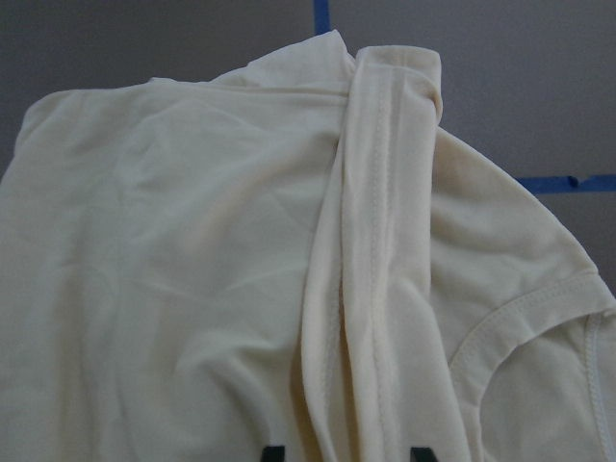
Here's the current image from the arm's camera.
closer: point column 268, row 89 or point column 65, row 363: point column 65, row 363
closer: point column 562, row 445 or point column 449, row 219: point column 562, row 445
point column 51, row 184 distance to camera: 24.1 cm
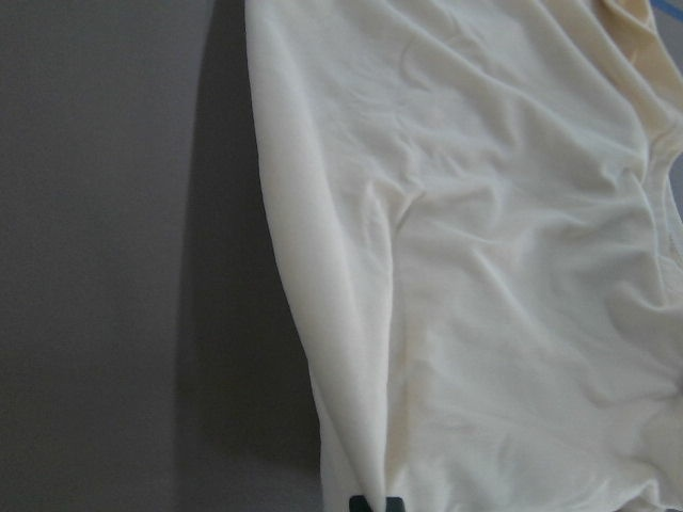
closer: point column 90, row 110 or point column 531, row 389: point column 90, row 110
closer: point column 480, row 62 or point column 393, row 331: point column 393, row 331
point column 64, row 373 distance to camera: 16.9 cm
